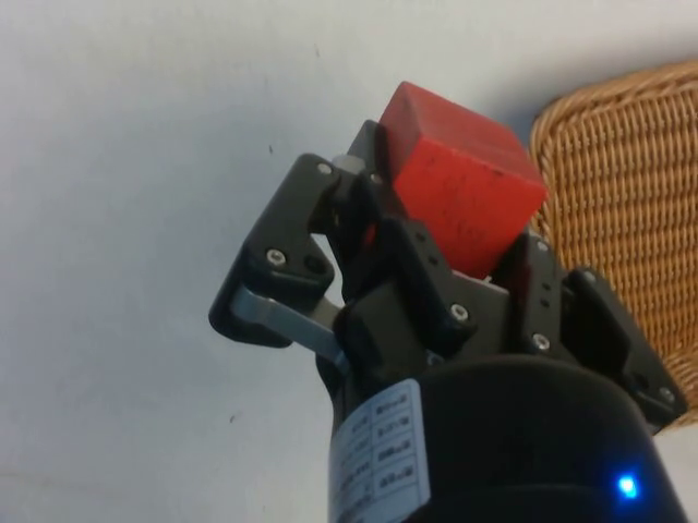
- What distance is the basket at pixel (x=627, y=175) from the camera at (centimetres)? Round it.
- Depth: 44 centimetres.
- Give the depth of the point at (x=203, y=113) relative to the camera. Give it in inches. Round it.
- It's about 16 inches away.
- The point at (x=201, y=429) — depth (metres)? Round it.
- The camera is 0.57 metres from the point at (x=201, y=429).
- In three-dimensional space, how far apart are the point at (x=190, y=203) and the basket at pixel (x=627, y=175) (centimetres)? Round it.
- About 29 centimetres.
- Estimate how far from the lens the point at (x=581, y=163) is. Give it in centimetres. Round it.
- Maybe 44 centimetres.
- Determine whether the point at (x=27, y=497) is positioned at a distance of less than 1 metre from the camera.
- yes
